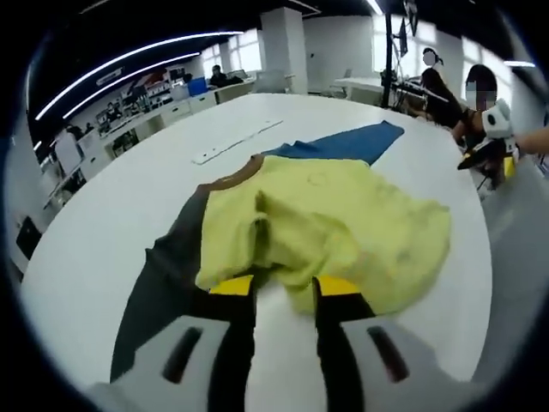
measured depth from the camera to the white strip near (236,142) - 41.5 cm.
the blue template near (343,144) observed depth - 35.7 cm.
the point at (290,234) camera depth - 15.6 cm.
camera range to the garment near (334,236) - 15.0 cm.
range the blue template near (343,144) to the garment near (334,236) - 26.9 cm.
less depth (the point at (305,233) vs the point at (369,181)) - The point at (305,233).
